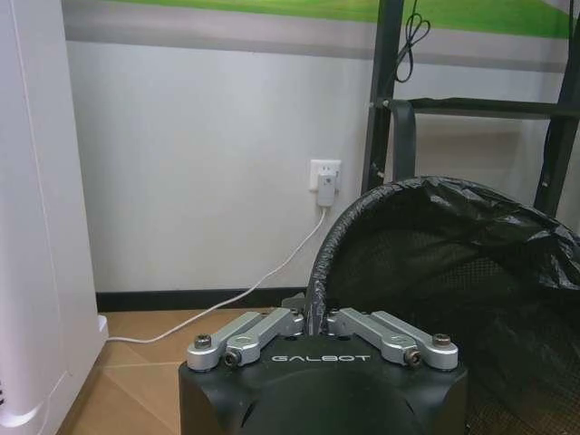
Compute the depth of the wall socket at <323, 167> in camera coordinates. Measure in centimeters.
96.3
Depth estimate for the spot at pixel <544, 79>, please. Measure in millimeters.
993
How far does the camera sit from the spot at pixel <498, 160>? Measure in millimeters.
1042
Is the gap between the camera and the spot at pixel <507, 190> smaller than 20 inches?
no
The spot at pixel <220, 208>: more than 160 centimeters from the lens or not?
no
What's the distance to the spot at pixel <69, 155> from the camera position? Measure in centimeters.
60.5
